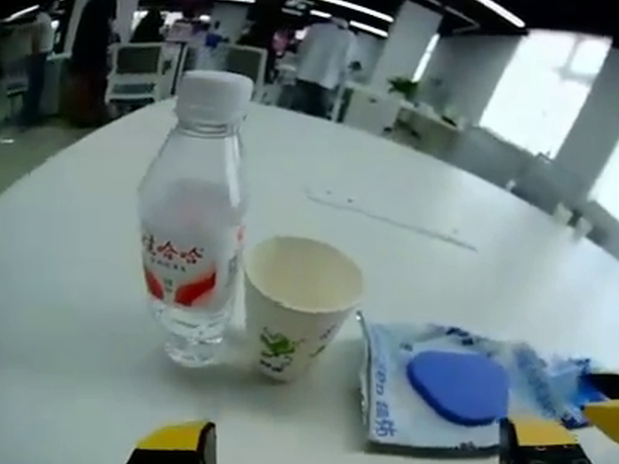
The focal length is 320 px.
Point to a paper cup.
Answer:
[300,304]

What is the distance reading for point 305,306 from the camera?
21.5 centimetres

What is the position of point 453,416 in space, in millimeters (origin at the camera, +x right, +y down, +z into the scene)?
(108, 138, 193)

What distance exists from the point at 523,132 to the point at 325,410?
13.167ft

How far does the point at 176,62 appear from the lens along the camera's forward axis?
9.508ft

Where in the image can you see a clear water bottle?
(192,229)

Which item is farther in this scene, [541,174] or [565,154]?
[565,154]

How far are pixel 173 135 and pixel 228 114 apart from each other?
0.084 feet

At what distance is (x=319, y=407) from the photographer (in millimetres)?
192

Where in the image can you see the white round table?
(18, 324)

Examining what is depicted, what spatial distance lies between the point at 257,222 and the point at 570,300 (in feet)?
1.95

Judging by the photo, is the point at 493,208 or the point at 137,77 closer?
the point at 493,208

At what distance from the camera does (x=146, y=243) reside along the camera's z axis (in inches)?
5.60

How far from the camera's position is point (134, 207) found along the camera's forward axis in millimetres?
333

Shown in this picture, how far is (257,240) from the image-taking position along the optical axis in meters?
0.34

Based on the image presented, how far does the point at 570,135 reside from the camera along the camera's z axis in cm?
227.4

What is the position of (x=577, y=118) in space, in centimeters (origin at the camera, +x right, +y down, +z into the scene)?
(255.1, -129.8, 218.0)

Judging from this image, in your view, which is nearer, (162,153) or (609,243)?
(162,153)

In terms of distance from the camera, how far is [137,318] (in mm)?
214

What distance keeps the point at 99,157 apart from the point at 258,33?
2423mm
